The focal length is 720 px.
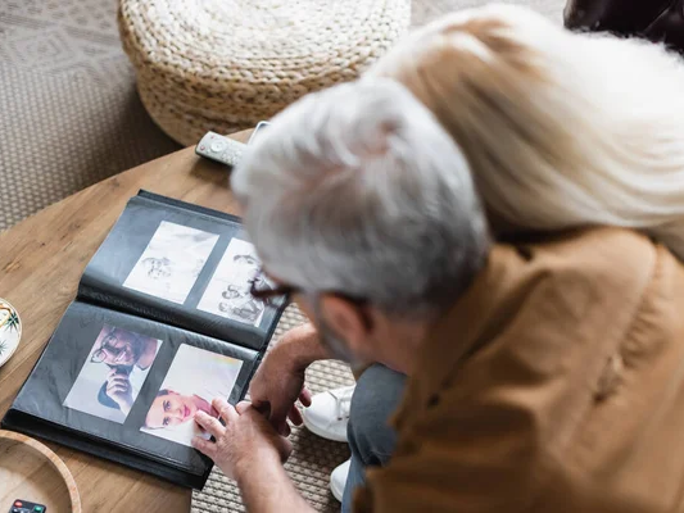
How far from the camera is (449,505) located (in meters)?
0.63

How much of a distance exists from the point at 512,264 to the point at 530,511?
21 centimetres

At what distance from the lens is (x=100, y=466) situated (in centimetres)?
96

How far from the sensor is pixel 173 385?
1.02 meters

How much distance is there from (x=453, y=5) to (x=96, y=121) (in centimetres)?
116

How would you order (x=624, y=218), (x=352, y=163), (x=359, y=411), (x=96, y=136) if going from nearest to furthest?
(x=352, y=163) → (x=624, y=218) → (x=359, y=411) → (x=96, y=136)

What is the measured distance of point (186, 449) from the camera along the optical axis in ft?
3.20

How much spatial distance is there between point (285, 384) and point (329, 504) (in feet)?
1.44

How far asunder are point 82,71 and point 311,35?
86cm

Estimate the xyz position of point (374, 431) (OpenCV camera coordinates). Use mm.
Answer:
(47, 258, 1061)

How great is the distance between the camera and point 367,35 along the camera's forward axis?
163 centimetres

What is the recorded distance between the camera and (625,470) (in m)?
0.59

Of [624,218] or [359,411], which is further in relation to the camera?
[359,411]

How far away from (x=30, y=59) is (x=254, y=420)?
5.19 feet

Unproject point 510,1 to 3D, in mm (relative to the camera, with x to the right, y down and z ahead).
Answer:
(554, -839, 2378)

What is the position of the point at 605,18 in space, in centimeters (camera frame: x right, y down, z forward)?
(46, -41, 126)

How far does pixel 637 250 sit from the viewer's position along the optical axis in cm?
63

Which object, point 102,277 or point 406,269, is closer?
point 406,269

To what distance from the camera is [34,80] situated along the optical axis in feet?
6.82

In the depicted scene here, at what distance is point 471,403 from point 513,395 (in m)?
0.04

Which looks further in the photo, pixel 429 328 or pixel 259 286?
pixel 259 286

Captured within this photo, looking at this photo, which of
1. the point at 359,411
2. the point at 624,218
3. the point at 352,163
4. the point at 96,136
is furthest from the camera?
the point at 96,136

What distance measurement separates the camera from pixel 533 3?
7.59 feet
